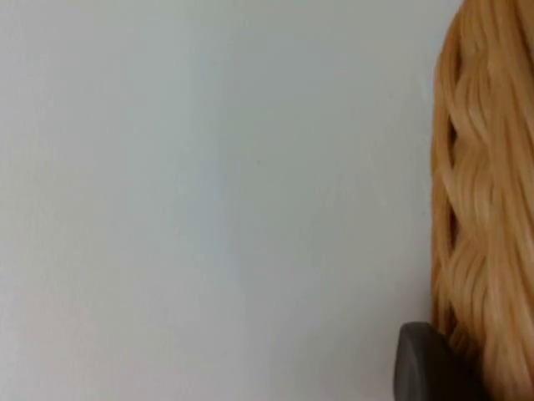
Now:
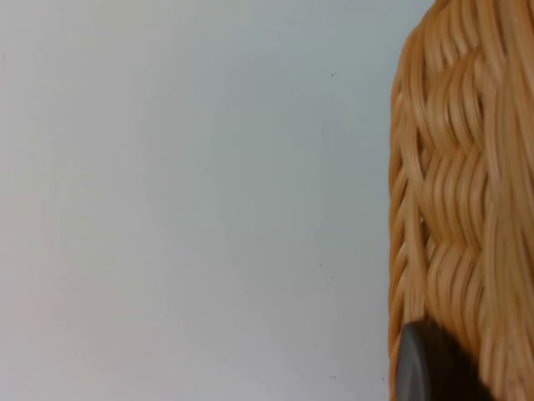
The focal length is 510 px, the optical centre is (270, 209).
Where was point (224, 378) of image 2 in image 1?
[299, 373]
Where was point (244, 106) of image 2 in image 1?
out of view
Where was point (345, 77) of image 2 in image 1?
out of view
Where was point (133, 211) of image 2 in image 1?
[30, 109]
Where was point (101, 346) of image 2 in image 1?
[49, 376]
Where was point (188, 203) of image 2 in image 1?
[137, 62]
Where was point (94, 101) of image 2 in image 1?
out of view
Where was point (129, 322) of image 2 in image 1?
[89, 322]
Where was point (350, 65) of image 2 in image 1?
out of view
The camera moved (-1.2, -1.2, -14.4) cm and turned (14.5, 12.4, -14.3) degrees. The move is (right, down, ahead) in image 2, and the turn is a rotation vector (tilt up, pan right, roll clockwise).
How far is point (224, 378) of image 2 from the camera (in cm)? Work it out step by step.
Match in image 1: (299, 373)
Lens distortion: small
Without the rotation = (299, 373) rotated by (-14.5, -12.4, 14.3) degrees = (119, 524)
Parallax in y = 524 - 378 = 146 px
Pixels from centre = 524 - 209 = 315 px
Depth = (focal length · move down - pixels from centre · move ahead) / parallax = (510 · (-1.2) - 315 · (-14.4)) / 146 = (-612 - (-4536)) / 146 = 3924 / 146 = 26.9 cm
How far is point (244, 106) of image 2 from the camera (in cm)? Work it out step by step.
Match in image 1: out of view, so can't triangulate
Depth ≈ 29.7 cm
